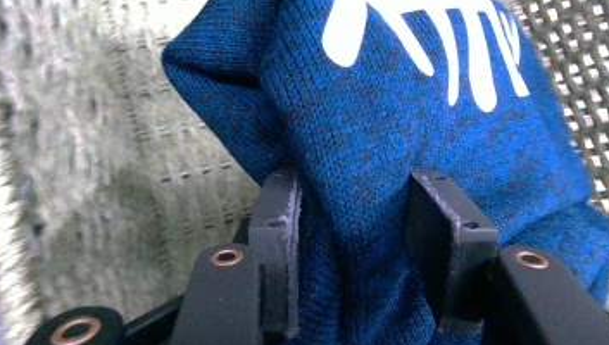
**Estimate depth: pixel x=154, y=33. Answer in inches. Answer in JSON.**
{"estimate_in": 8.2}

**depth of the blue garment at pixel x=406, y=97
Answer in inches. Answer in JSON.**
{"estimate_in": 3.9}

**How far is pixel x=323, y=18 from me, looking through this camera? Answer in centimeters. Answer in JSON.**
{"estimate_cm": 9.3}

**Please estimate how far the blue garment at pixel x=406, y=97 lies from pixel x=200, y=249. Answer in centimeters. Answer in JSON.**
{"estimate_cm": 13.6}

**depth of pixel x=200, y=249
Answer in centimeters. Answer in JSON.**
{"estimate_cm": 19.2}

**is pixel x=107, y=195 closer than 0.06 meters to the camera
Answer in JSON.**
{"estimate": false}

